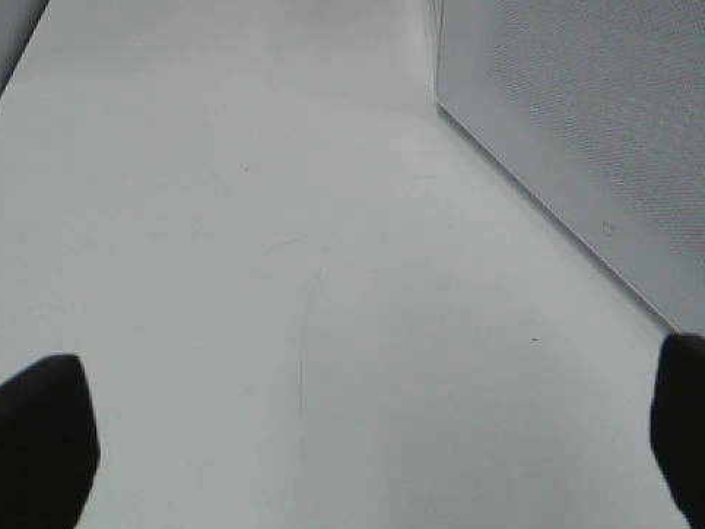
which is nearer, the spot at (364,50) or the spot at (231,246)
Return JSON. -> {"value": "spot at (231,246)"}
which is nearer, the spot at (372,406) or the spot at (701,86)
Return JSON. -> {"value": "spot at (701,86)"}
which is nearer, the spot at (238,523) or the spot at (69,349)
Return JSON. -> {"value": "spot at (238,523)"}
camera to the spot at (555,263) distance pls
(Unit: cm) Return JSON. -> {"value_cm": 45.7}
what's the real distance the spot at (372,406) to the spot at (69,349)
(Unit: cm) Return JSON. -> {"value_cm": 18.1}
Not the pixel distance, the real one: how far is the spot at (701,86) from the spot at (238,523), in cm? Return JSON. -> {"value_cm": 30.2}
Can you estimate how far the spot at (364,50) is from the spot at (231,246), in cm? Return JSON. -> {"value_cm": 22.8}
